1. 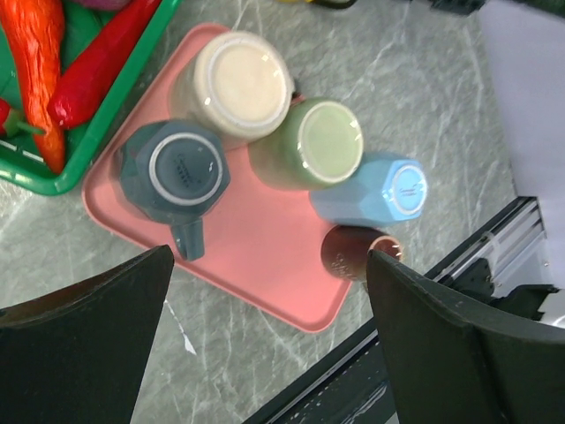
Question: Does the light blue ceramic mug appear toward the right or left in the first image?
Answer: right

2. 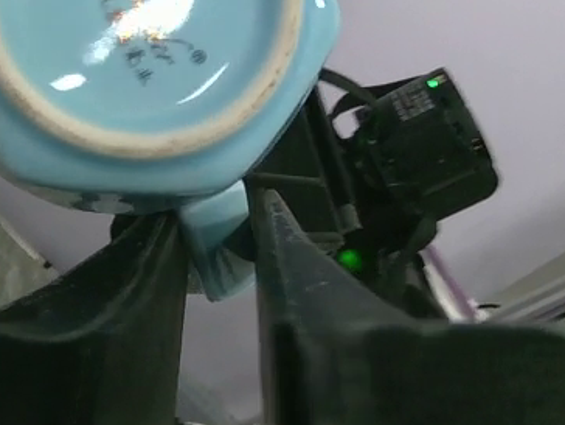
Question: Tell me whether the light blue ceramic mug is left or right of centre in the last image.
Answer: left

